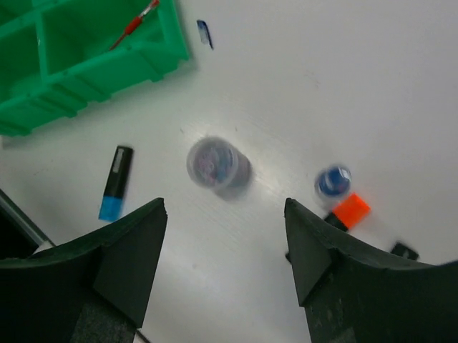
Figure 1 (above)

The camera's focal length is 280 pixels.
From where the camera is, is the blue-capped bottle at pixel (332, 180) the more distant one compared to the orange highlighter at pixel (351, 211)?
No.
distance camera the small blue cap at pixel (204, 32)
40.3cm.
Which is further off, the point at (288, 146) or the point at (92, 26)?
The point at (92, 26).
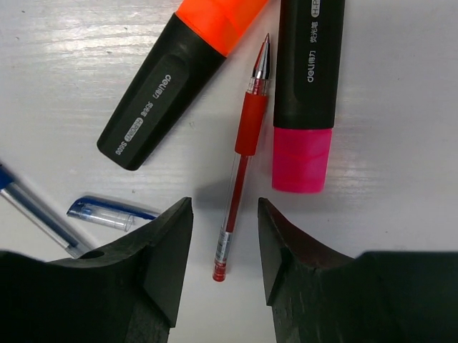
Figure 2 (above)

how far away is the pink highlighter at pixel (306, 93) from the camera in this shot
11.8cm.
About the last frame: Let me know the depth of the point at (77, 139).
14.5cm.
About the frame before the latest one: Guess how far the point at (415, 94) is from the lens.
31.7cm.
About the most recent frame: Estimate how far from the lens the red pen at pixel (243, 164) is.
14.5cm.
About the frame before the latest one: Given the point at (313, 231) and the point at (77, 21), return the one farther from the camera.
The point at (77, 21).
